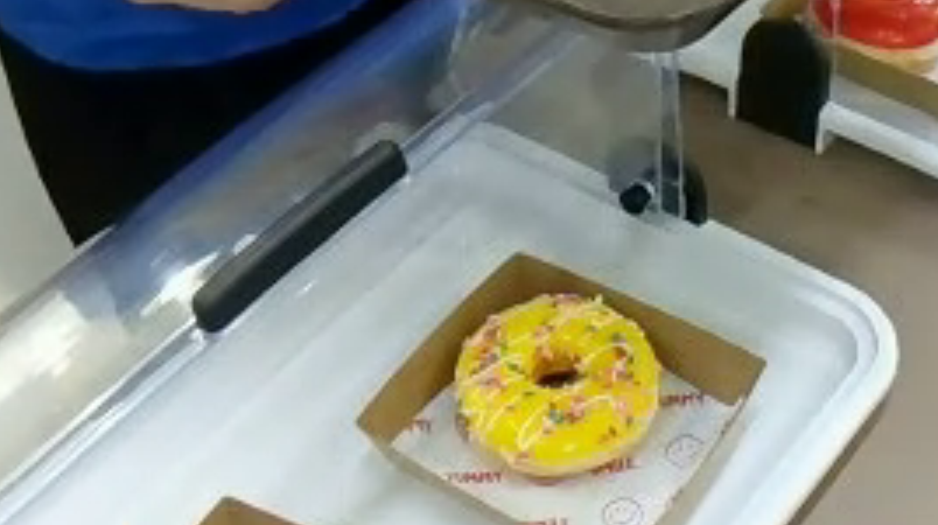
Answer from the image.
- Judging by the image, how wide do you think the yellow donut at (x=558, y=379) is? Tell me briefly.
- The yellow donut at (x=558, y=379) has a width of 9.2 centimetres.
